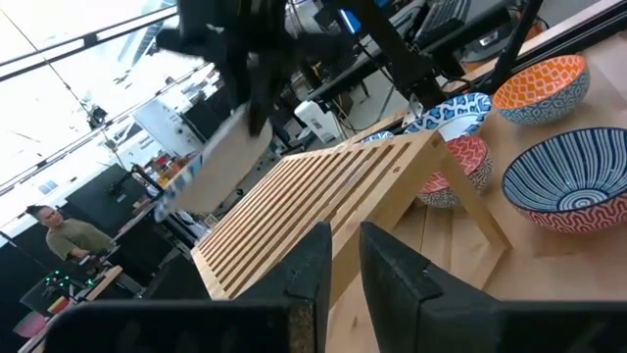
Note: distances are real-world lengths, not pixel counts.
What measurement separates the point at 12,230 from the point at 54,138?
1137 millimetres

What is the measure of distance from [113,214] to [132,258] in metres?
0.495

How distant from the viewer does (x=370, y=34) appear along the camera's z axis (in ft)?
1.928

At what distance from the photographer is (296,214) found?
36.7 cm

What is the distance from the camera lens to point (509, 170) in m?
0.353

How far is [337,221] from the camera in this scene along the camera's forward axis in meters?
0.291

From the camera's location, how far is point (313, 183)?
408 millimetres

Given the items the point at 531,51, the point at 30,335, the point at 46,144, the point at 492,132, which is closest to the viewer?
the point at 492,132

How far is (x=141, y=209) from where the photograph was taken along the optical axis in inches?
134.87

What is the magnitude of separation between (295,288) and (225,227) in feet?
1.617

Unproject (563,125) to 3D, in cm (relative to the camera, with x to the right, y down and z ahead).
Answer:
(34.9, -7.7, 44.2)

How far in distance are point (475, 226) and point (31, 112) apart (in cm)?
450.2

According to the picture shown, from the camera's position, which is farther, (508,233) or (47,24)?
(47,24)

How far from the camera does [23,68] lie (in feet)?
8.000

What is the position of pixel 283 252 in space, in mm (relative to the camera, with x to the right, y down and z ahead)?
(-33, 72, 318)

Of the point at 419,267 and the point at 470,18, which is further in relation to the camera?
the point at 470,18

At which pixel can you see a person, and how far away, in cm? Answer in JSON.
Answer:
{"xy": [59, 235], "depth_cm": 283.3}

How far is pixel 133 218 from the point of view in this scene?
330.4 cm
